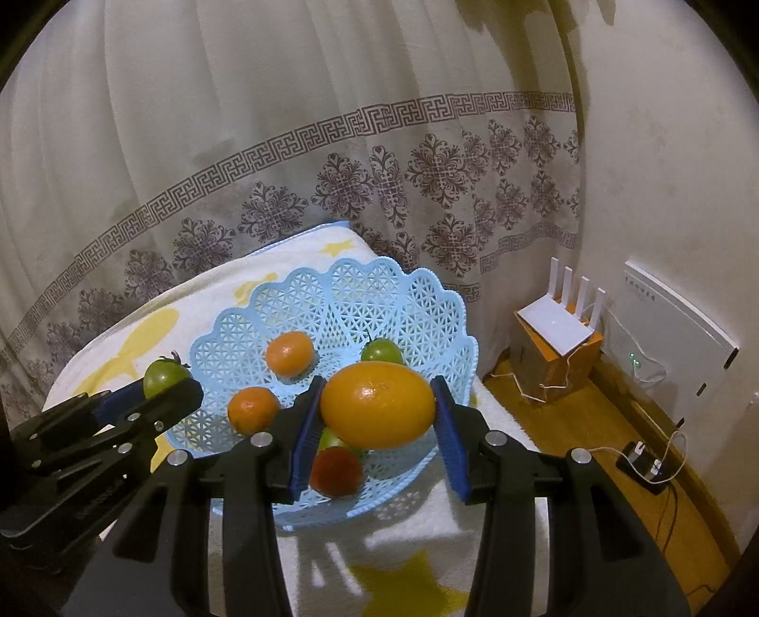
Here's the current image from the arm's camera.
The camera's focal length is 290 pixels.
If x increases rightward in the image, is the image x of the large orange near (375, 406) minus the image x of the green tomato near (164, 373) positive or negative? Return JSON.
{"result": "positive"}
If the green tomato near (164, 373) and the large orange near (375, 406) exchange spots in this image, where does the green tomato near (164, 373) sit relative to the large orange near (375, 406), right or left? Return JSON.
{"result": "right"}
